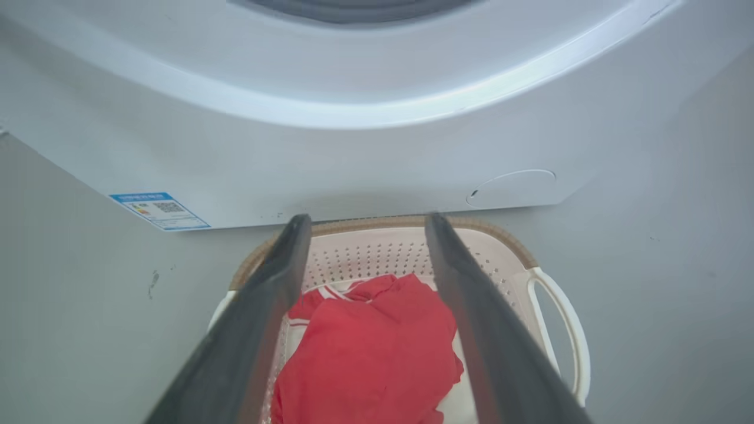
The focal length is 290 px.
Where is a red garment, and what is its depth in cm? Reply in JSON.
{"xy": [373, 370], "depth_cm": 27.5}
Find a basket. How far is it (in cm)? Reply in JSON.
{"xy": [362, 249], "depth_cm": 34.3}
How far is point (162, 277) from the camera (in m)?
0.423
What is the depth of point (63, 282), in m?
0.410
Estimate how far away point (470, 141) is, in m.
0.287
